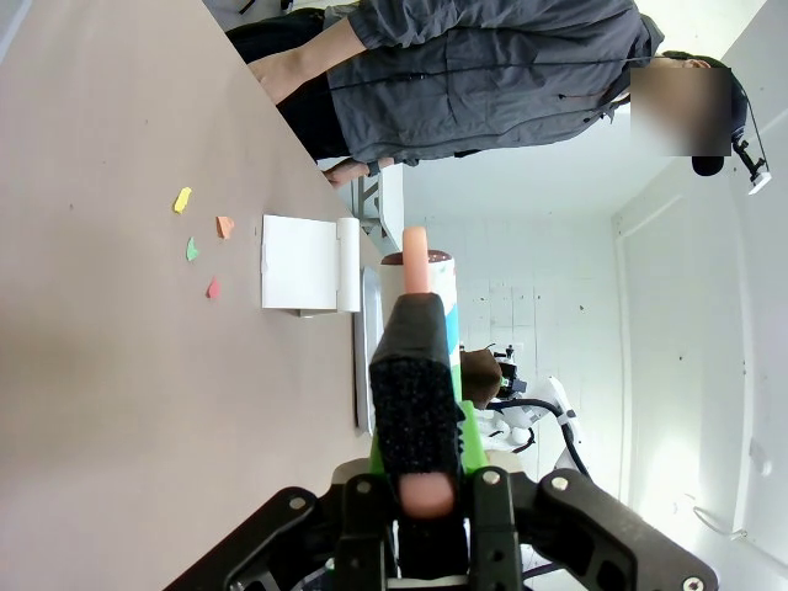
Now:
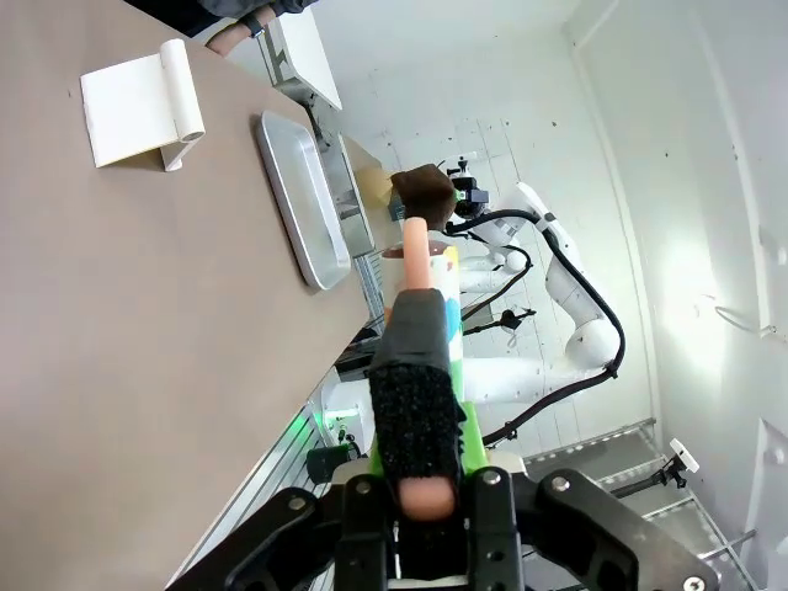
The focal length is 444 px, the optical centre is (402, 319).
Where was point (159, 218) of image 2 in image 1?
[288, 360]
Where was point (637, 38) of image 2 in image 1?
[678, 243]
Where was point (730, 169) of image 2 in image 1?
[736, 382]
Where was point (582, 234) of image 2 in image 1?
[583, 417]
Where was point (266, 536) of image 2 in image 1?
on the gripper
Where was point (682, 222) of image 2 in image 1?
[680, 423]
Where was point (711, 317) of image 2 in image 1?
[687, 515]
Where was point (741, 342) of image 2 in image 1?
[711, 542]
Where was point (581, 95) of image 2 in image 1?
[613, 285]
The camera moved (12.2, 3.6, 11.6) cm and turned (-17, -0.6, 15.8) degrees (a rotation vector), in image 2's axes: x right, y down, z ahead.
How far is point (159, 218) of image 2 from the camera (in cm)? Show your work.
Match in image 1: (288, 360)
Lens distortion: too large to triangulate
Estimated depth ≈ 42.1 cm
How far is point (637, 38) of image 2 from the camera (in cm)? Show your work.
Match in image 1: (678, 243)
Lens distortion: too large to triangulate
Estimated depth ≈ 223.0 cm
